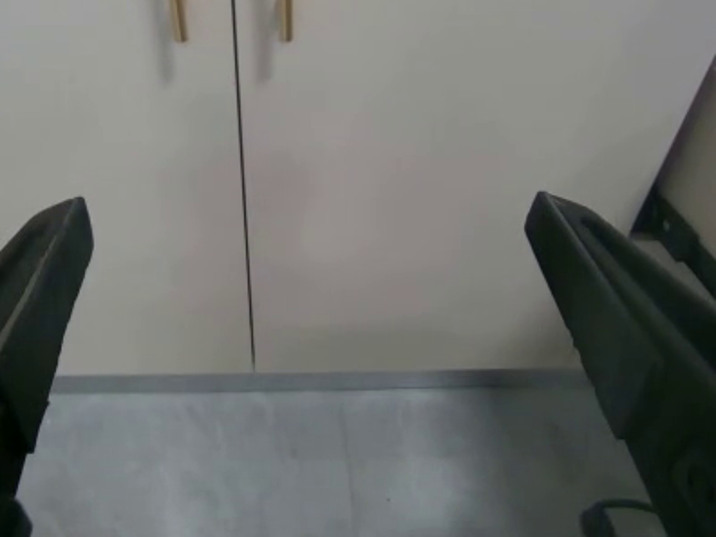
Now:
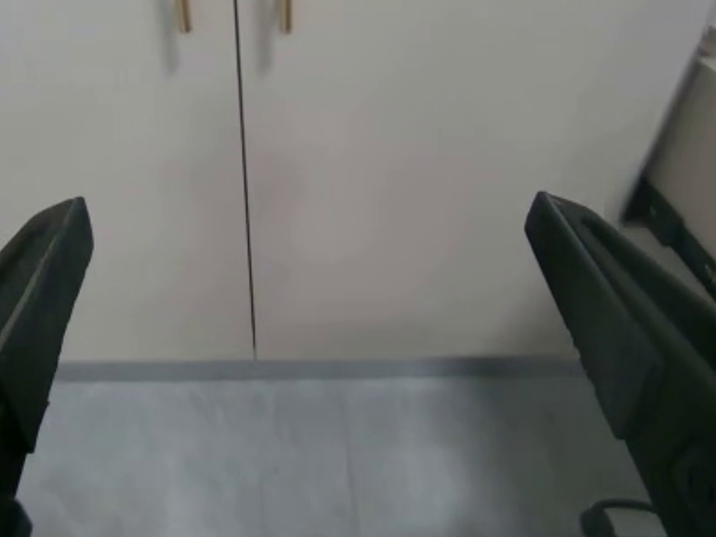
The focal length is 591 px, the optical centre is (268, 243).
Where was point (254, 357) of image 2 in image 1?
[252, 369]
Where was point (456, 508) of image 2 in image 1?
[458, 520]
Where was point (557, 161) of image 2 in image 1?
[566, 172]
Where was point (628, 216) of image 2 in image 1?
[638, 227]
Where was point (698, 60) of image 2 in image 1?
[714, 70]
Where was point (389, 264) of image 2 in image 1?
[392, 276]
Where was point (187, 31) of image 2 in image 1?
[183, 41]
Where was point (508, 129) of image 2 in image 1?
[516, 139]
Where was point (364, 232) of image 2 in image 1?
[366, 243]
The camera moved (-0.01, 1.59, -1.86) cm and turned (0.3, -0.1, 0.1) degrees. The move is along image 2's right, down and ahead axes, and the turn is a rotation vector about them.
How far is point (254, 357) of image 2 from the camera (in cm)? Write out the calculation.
Same point in image 1: (252, 369)
Lens distortion: small
Without the rotation = (252, 369) rotated by (-0.3, 0.1, -0.1) degrees = (253, 372)
Shift in y = 372 - 357 = 15 px
Pixels from centre = 372 - 243 = 129 px
Depth = (focal length · move down - pixels from centre · move ahead) / shift = (591 · 1.59 - 129 · (-1.86)) / 15 = (939.69 - (-239.94)) / 15 = 1179.63 / 15 = 78.6 cm
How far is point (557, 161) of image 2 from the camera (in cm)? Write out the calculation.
Same point in image 1: (566, 172)
Lens distortion: small
Without the rotation = (566, 172) rotated by (-0.3, 0.1, -0.1) degrees = (567, 175)
Shift in y = 175 - 161 = 14 px
Pixels from centre = 175 - 243 = -68 px
Depth = (focal length · move down - pixels from centre · move ahead) / shift = (591 · 1.59 - (-68) · (-1.86)) / 14 = (939.69 - 126.48) / 14 = 813.21 / 14 = 58.1 cm
